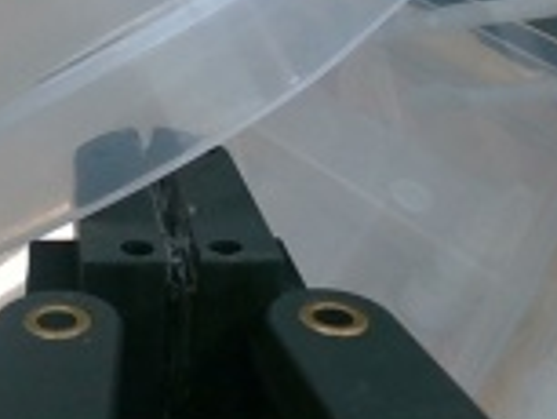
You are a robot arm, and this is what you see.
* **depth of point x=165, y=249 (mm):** 90
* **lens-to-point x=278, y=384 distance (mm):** 76
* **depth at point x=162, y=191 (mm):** 111
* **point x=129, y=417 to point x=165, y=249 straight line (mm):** 19
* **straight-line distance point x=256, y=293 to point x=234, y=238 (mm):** 7
